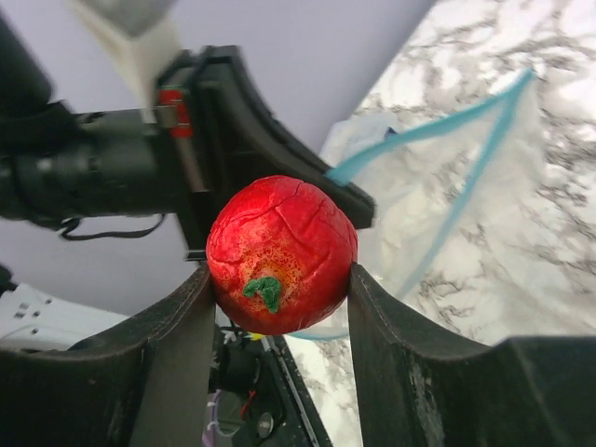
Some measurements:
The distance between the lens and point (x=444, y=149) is 472 mm.
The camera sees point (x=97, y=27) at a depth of 124 mm.
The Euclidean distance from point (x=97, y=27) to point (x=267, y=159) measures 86 mm.
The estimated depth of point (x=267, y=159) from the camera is 180 mm.
